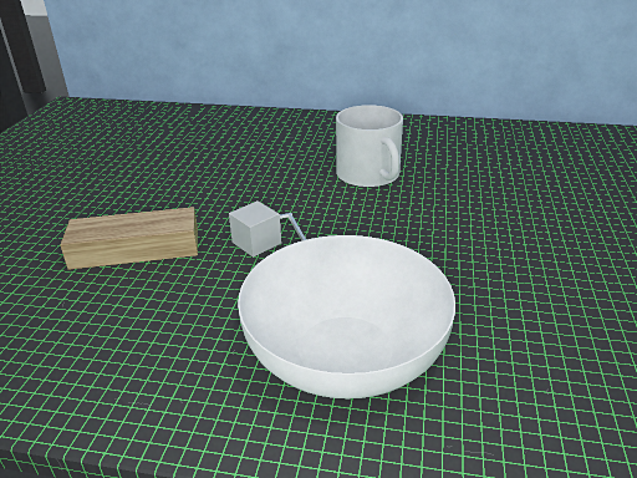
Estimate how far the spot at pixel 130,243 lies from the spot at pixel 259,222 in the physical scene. about 14.3 centimetres
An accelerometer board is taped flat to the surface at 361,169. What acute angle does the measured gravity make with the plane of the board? about 0°
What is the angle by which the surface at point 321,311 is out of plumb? about 62°
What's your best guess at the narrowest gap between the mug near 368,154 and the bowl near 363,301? about 19.7 centimetres
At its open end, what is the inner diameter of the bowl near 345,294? about 17.9 centimetres
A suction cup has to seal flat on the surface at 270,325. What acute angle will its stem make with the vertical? about 39°
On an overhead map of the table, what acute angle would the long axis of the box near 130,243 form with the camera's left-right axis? about 9°
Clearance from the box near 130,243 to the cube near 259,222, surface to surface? about 4.0 centimetres
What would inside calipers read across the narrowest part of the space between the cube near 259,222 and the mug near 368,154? about 15.9 centimetres
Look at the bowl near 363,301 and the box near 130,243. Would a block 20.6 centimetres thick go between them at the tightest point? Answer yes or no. no
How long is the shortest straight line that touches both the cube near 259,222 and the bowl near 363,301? about 8.8 centimetres
